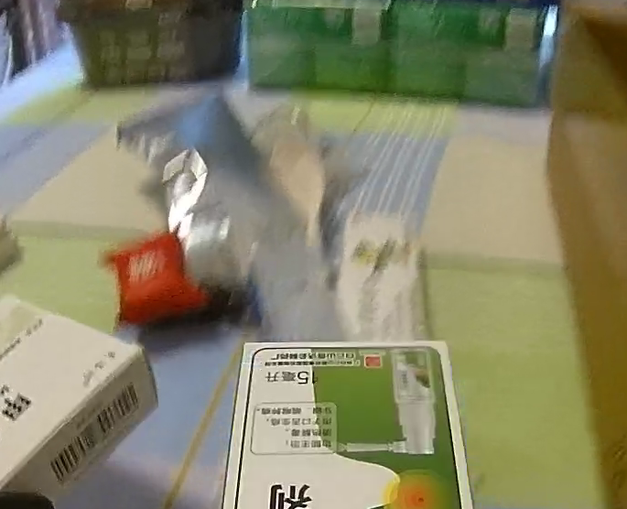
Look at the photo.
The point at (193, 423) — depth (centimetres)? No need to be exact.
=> It's 29 centimetres away.
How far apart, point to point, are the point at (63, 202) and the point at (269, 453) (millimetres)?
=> approx 396 millimetres
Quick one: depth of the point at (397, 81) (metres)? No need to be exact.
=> The point at (397, 81) sits about 0.60 metres away.
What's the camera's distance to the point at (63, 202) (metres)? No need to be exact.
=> 0.48 metres from the camera.
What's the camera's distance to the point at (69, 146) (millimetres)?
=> About 573 millimetres.
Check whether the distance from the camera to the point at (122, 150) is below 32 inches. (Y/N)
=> Y
